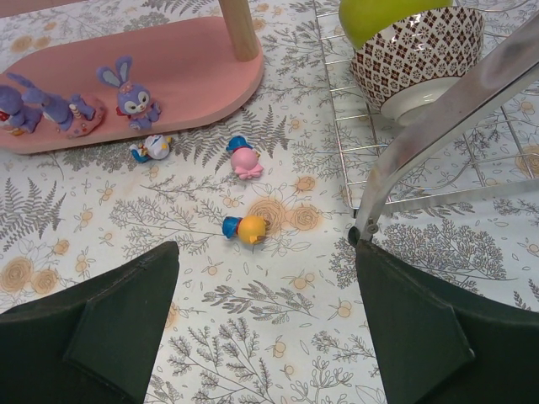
Prompt: Is it a move to the right to line the TCP up with the patterned bowl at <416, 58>? Answer in JSON.
Response: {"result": true}

Prompt: Give me the side offset to the blue hat at <237, 142>, measured from the fingertips. In mm, please. Answer in JSON. Count right as positive.
Response: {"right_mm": -36}

Prompt: Robot, how far are your fingertips from the yellow-hatted toy (mm)? Answer in JSON.
Response: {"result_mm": 170}

Prompt: How far to go forward till I'm level with the blue hat at <237, 142> (mm)? Answer in JSON.
Response: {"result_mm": 208}

Prompt: How far forward must the end effector still travel before its fingertips draw level with the patterned bowl (mm)? Answer in JSON.
Response: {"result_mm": 173}

